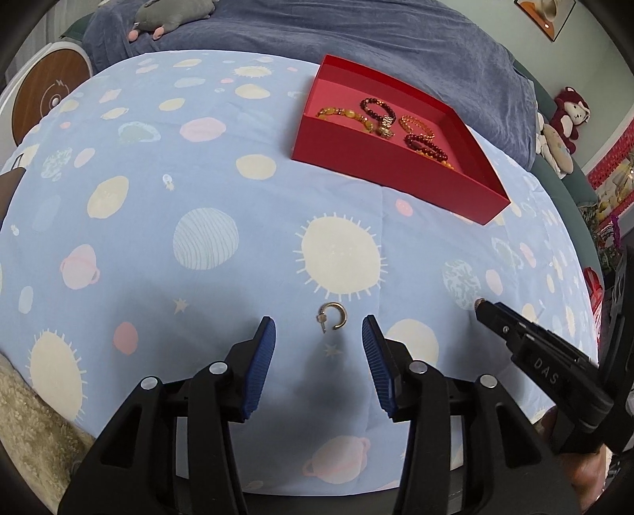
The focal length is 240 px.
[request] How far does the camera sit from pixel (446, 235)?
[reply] 0.216 m
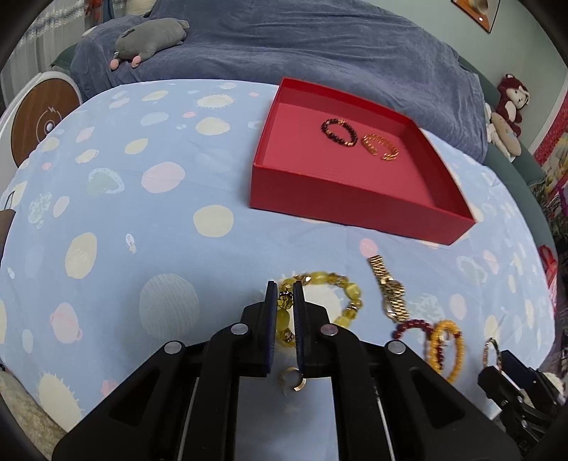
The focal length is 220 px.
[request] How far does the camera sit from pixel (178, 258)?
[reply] 0.151 m
